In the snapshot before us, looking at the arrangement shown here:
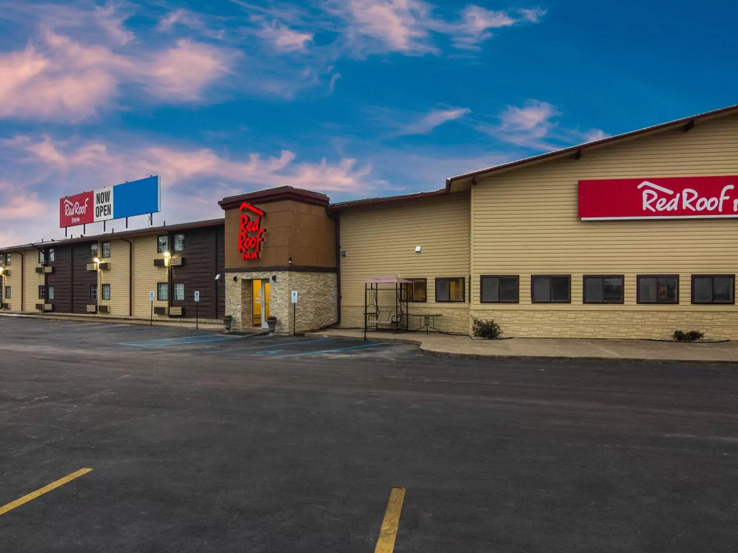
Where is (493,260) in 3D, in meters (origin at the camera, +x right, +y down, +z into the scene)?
(5.12, -0.67, 21.08)

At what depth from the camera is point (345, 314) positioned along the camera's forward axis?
27111 millimetres

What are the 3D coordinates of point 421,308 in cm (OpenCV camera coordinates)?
(252, 156, 2473)

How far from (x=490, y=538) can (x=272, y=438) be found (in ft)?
12.0

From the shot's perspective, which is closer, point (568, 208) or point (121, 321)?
point (568, 208)

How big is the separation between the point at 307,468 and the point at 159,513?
5.77 feet

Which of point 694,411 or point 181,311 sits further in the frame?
point 181,311

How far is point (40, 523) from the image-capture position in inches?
170

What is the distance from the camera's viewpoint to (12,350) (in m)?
17.6

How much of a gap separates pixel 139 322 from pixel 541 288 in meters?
25.4

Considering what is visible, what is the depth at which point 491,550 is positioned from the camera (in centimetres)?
404

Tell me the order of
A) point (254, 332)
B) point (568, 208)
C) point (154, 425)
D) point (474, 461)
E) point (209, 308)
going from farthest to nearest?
point (209, 308), point (254, 332), point (568, 208), point (154, 425), point (474, 461)

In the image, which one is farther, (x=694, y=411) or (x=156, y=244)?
(x=156, y=244)

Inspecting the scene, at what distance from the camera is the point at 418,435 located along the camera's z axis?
7278 millimetres

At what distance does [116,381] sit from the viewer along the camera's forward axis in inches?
450

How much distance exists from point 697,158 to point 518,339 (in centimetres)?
971

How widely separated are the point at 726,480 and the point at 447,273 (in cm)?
1845

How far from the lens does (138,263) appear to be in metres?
36.0

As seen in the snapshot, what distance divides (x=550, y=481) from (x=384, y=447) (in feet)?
6.91

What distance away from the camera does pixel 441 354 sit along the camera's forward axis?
1669 cm

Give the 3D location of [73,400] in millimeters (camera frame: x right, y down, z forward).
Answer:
(-5709, 2392, 9450)

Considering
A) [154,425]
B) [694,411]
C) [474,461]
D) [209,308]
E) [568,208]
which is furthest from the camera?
[209,308]

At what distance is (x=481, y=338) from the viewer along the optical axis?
20.7 m
